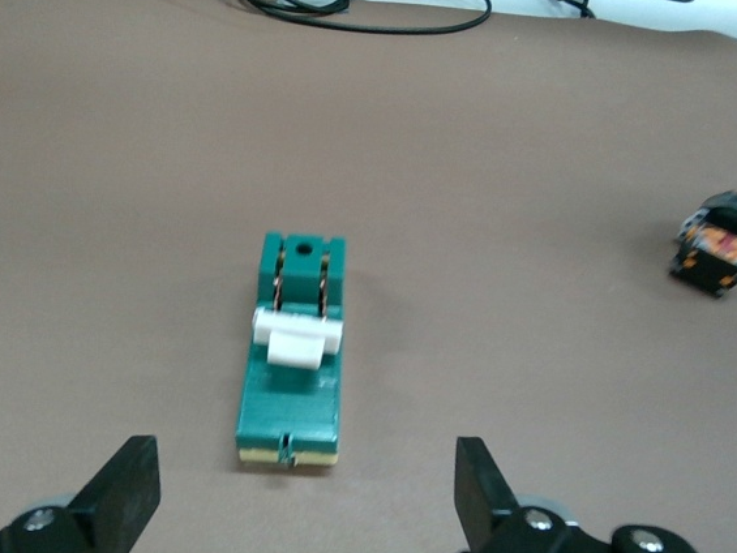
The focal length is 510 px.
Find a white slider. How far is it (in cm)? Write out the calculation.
Location: (298, 339)
Opposite edges: (253, 333), (339, 347)
Size in pixels = √((339 - 253)² + (347 - 333)²) = 87 px
Actual size ≈ 3.8 cm
Distance = focal length × actual size / size in pixels = 510 × 3.8 / 87 = 22.3 cm
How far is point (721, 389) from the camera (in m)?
0.272
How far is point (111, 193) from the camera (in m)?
0.333
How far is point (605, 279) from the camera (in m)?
0.318
